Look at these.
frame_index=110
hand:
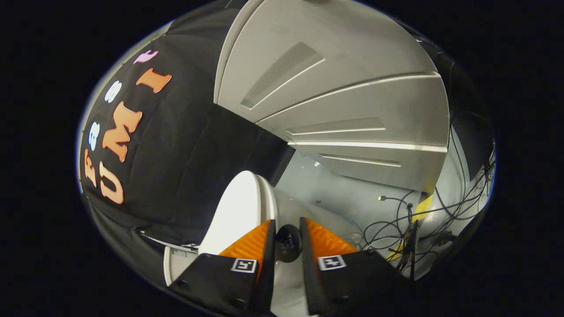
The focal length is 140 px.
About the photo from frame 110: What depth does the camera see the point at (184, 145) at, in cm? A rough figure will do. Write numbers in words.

seventy-six centimetres

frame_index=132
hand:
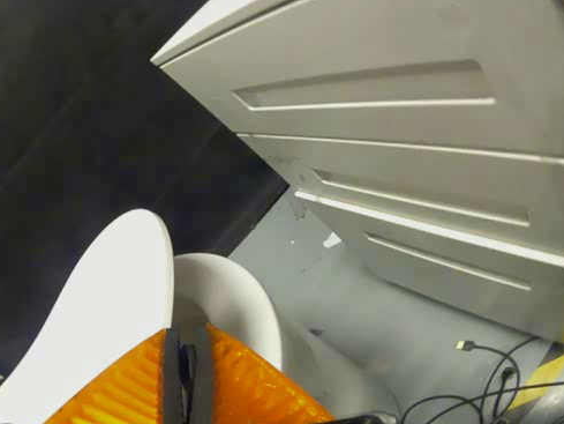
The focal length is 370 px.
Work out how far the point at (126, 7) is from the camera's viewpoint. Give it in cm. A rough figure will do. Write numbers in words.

seventy-eight centimetres

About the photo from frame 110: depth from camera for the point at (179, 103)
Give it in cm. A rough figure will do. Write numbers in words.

sixty-five centimetres

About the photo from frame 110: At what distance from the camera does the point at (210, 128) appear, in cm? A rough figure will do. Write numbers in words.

eighty-four centimetres

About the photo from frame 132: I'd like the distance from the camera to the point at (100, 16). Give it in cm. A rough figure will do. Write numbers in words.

seventy-five centimetres

